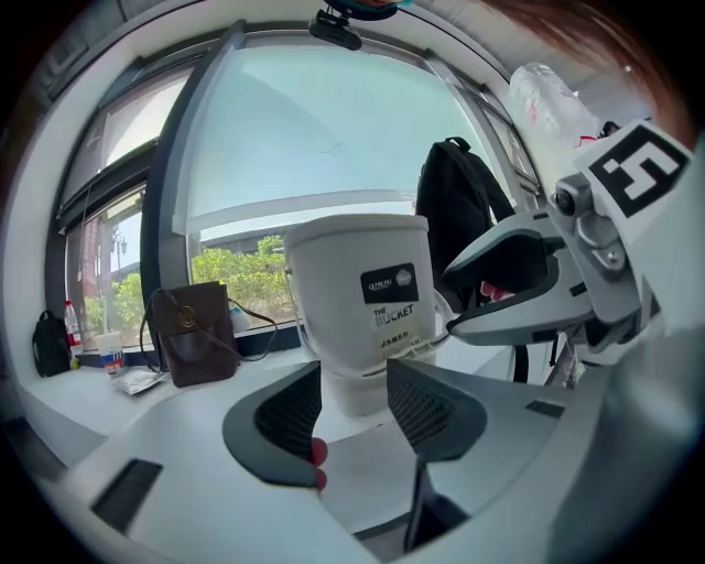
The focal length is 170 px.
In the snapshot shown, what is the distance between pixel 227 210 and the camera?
0.396m

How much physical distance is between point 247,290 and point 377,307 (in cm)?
46.7

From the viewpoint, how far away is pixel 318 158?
1.570 ft

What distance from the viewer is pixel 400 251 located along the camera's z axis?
0.143m

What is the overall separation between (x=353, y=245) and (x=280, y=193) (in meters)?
0.449

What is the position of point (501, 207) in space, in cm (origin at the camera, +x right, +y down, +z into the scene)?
(43.3, -21.4, 37.1)

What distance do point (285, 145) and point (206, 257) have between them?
0.441 metres

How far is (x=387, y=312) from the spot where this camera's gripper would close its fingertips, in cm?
4.4

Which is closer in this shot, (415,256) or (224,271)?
(415,256)

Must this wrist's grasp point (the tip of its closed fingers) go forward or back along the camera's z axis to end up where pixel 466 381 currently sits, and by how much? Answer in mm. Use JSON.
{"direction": "back", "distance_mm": 50}

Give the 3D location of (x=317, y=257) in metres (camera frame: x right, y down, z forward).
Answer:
(-0.029, -0.018, 0.129)

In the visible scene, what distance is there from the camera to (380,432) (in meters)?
0.123

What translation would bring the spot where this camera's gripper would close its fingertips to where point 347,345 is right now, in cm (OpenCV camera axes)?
(-1.4, 0.2, 2.7)

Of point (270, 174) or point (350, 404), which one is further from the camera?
point (270, 174)

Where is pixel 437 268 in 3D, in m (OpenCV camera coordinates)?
(0.216, -0.031, 0.404)

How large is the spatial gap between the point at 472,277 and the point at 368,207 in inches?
18.54

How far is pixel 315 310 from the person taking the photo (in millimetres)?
140

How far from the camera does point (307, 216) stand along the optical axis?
1.579 ft

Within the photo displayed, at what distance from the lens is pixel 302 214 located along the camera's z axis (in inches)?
18.51

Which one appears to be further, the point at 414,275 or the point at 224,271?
the point at 224,271

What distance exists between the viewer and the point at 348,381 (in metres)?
0.138

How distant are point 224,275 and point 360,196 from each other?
0.496m

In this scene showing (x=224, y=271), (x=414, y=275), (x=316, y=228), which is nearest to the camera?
(x=316, y=228)

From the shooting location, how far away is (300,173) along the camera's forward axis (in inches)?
18.11

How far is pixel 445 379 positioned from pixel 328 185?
559 millimetres

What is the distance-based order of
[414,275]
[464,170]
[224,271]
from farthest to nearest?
[224,271]
[464,170]
[414,275]

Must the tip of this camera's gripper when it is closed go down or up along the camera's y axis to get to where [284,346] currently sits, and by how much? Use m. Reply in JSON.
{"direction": "down", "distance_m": 0.118}
